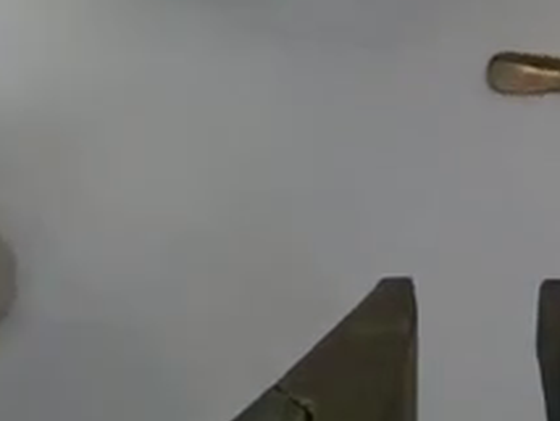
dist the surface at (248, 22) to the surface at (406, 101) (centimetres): 7.3
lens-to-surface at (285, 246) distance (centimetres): 31.9
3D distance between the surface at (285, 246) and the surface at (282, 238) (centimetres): 0.3
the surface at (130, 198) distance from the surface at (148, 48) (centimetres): 6.3
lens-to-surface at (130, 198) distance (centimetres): 33.6
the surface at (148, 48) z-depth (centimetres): 35.1
